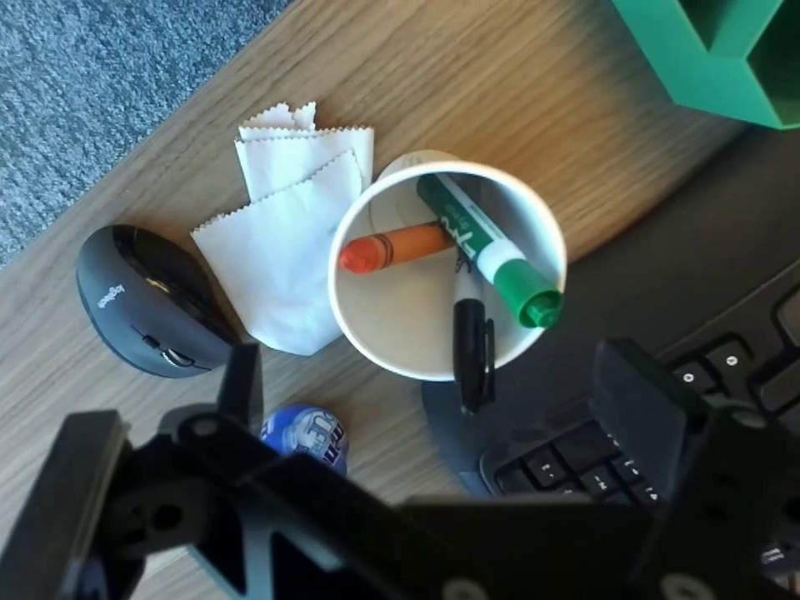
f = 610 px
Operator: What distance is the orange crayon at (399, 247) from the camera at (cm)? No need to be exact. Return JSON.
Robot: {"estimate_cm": 25}
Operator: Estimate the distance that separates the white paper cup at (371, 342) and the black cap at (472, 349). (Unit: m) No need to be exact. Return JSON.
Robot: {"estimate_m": 0.04}
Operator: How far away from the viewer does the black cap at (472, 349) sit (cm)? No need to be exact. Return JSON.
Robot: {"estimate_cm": 24}
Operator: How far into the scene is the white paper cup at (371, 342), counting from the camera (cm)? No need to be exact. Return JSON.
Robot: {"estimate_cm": 26}
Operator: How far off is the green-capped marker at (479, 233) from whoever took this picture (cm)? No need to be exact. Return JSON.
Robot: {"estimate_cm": 25}
